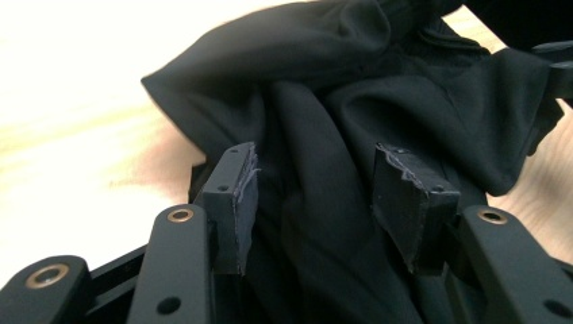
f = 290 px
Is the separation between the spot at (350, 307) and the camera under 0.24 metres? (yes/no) Yes.
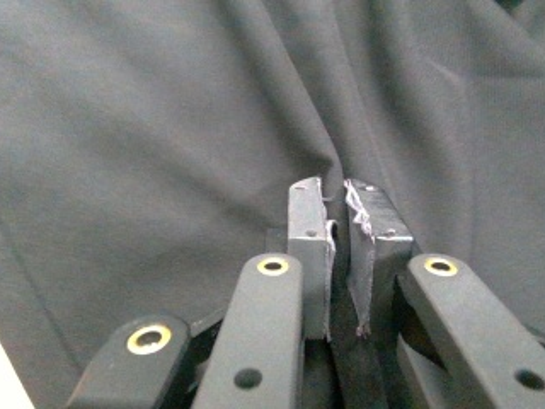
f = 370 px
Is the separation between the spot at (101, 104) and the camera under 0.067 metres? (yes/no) No.
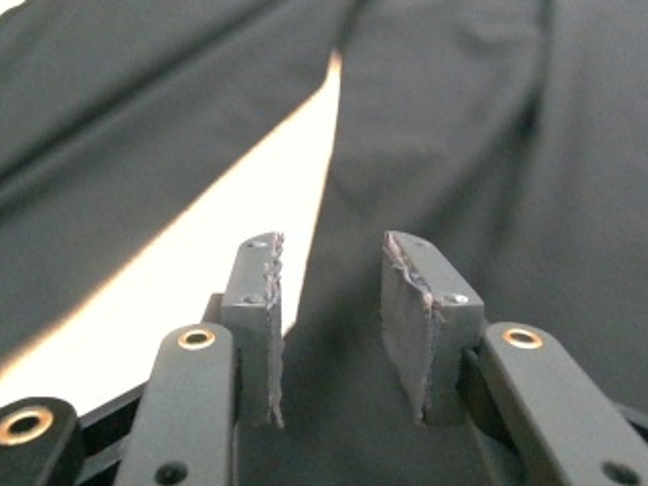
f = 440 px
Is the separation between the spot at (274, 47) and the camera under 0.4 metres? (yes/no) Yes.
